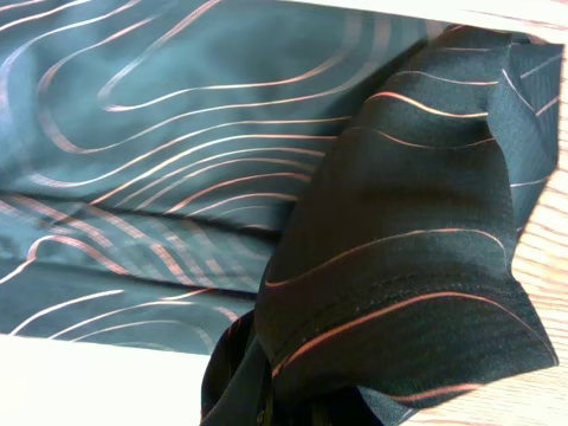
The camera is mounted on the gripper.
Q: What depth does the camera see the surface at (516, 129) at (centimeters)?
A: 15.5 cm
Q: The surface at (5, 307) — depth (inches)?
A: 8.0 in
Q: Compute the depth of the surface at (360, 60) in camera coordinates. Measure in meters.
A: 0.155 m
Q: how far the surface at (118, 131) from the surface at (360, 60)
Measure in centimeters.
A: 10.7 cm
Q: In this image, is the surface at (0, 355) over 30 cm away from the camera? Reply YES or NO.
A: NO
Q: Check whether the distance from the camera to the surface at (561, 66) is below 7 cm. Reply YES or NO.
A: NO
